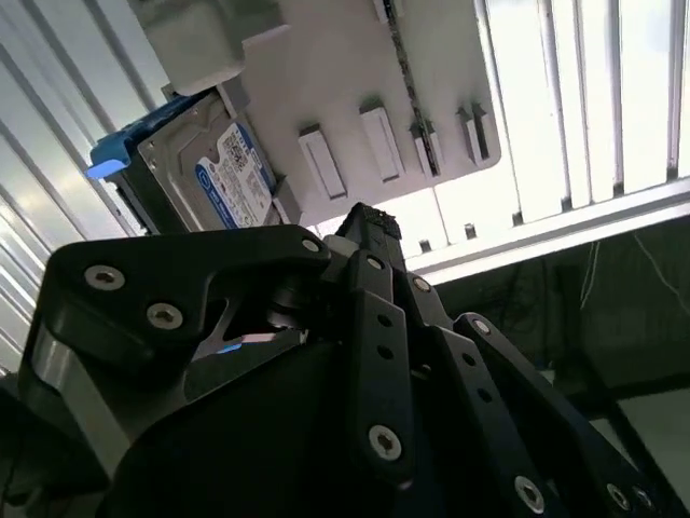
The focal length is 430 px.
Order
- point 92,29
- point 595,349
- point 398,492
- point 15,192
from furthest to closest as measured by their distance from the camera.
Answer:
point 595,349 → point 15,192 → point 92,29 → point 398,492

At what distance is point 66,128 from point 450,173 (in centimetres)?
29.8

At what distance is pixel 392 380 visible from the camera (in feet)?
0.251

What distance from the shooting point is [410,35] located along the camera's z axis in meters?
0.279

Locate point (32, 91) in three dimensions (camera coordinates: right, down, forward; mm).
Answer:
(-228, -122, 312)

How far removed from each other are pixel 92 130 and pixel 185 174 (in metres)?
0.182

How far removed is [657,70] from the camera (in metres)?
0.293

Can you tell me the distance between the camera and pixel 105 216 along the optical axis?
36.7 cm

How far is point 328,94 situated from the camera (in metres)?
0.300

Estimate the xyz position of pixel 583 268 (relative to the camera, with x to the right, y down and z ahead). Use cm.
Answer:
(76.7, 3.5, 135.3)

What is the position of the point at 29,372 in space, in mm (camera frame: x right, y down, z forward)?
(-57, 21, 77)

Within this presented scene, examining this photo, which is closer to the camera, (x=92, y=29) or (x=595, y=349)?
(x=92, y=29)

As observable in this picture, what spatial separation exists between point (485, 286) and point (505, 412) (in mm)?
1376

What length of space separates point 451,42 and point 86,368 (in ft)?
0.952

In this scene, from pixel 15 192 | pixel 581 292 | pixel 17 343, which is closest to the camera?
pixel 15 192

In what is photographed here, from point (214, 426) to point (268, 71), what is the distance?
27.8 centimetres

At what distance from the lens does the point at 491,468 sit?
0.067 meters

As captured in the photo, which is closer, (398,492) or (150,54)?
(398,492)

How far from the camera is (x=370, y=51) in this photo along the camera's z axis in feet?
0.935

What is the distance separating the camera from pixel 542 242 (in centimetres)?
36.9

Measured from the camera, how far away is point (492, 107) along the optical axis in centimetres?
30.3

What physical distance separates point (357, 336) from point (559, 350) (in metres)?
1.677
